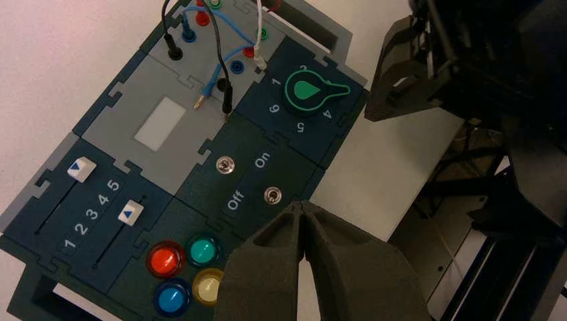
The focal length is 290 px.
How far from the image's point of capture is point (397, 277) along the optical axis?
0.236 feet

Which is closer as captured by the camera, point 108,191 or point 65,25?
point 108,191

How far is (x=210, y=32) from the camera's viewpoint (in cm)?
29.2

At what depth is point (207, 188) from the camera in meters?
0.272

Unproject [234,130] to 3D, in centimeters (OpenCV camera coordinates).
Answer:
(-4.7, -3.0, 28.3)

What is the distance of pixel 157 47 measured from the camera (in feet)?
0.926

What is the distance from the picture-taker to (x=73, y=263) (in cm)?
24.6

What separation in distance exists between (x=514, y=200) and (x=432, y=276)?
0.189 meters

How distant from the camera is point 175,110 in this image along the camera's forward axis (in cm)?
27.8

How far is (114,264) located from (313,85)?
243 mm

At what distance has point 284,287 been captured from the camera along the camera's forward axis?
0.070 meters

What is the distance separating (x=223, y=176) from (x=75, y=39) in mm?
272

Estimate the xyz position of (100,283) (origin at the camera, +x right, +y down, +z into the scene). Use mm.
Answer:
(-157, 105, 247)

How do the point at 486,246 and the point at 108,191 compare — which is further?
the point at 486,246

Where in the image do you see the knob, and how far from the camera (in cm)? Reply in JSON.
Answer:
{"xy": [310, 92], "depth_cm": 27.6}

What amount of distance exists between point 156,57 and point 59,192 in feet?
0.497

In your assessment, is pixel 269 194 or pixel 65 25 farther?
pixel 65 25

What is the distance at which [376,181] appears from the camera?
1.284 feet
